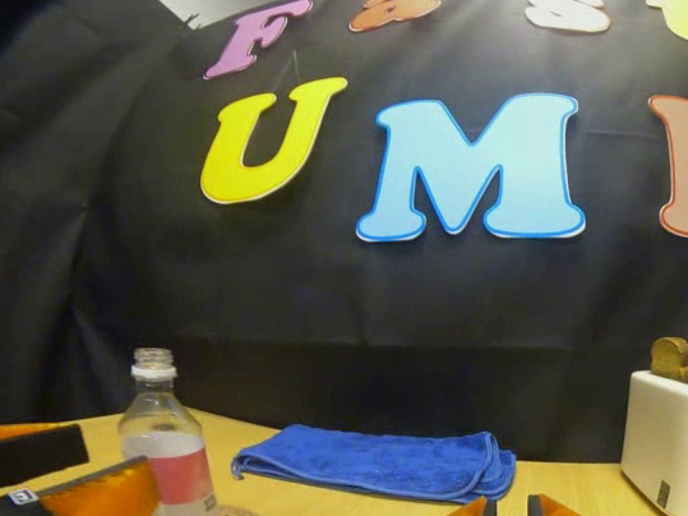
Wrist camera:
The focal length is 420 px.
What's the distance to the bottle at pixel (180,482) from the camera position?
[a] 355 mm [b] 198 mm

b

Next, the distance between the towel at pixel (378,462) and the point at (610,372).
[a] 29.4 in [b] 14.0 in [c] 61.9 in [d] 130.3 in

b

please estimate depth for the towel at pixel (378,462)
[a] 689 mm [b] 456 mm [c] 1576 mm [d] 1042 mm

b

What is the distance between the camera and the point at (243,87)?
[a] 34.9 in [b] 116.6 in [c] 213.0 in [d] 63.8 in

a

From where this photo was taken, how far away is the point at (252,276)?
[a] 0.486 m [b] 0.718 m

b

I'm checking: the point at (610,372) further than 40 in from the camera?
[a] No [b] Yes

a

